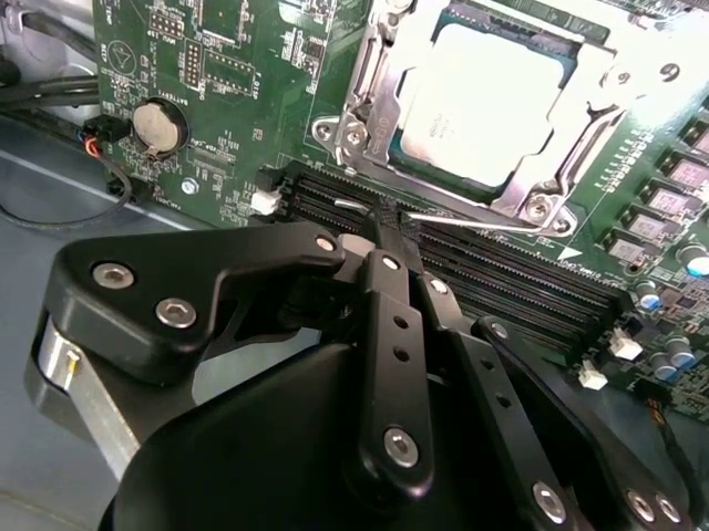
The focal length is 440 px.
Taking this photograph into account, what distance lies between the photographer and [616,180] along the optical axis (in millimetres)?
146

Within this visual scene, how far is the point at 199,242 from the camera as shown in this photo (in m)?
0.089

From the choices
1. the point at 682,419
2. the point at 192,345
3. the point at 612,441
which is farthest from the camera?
the point at 682,419

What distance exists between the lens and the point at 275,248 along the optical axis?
0.100m

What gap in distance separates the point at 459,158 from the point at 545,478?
0.347 feet

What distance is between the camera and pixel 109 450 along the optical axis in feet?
0.216

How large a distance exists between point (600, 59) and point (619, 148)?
0.103ft

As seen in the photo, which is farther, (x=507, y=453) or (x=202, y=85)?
(x=202, y=85)

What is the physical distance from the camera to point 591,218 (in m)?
0.156

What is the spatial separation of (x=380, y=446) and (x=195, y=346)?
0.105 feet

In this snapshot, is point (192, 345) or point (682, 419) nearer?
point (192, 345)

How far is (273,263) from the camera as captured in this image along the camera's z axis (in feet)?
0.314

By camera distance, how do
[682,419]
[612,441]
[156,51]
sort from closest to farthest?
[612,441]
[156,51]
[682,419]

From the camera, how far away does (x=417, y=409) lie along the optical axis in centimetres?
7.1

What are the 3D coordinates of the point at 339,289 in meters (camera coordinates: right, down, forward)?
(-0.003, 0.007, 0.111)

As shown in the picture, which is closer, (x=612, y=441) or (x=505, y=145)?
(x=612, y=441)

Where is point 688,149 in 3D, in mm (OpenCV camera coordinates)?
(103, -35, 134)

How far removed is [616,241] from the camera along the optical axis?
0.498ft

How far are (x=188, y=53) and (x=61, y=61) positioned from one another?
0.258 ft

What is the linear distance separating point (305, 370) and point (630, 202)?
13.2 cm

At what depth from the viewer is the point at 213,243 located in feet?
0.298

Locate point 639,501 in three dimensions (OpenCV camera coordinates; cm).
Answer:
(5.1, 4.2, 7.7)

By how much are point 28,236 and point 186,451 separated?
160mm
